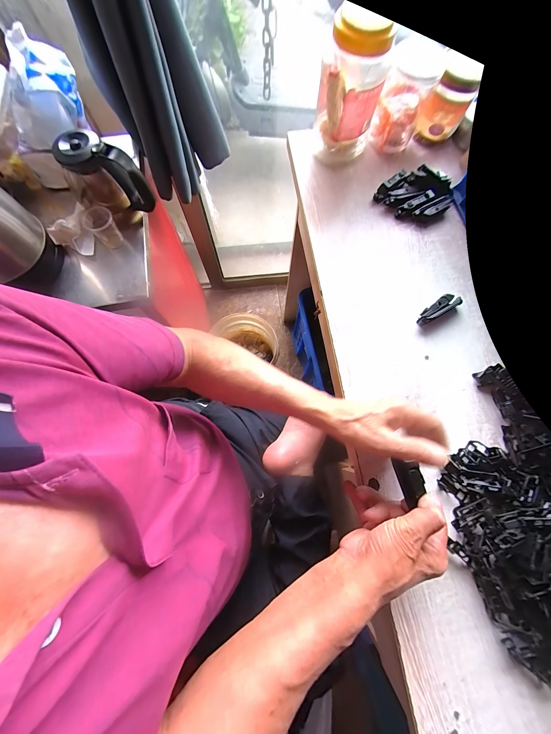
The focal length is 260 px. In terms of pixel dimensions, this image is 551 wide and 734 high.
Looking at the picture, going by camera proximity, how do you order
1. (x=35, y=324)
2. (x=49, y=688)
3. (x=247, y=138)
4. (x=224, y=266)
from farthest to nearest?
(x=247, y=138) → (x=224, y=266) → (x=35, y=324) → (x=49, y=688)

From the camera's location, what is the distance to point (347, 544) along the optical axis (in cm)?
27.6

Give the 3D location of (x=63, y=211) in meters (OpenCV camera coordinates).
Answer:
(-0.473, -0.347, 0.572)

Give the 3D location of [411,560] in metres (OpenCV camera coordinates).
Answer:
(0.126, 0.180, 0.239)

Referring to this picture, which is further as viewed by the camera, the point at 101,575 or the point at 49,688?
the point at 101,575

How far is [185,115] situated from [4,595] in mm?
632

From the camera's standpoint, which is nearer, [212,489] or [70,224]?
[212,489]

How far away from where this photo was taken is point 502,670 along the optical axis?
291mm

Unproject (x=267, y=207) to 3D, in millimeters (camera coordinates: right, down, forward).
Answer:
(-35, -719, 1160)

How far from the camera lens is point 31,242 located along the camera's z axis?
449 mm

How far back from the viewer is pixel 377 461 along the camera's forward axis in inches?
13.50

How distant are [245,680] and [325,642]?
75mm

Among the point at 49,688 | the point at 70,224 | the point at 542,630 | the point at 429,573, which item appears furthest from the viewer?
the point at 70,224

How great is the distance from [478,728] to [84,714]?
1.324ft

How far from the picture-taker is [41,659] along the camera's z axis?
127 mm

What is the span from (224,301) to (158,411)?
105.6 cm

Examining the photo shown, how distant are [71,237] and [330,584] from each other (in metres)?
0.693

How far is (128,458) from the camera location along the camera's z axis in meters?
0.205

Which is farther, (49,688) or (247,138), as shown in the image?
(247,138)

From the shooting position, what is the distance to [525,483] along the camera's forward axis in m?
0.325

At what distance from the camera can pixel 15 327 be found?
0.173 meters

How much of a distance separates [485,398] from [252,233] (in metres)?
1.246

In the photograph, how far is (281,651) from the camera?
22.5 cm
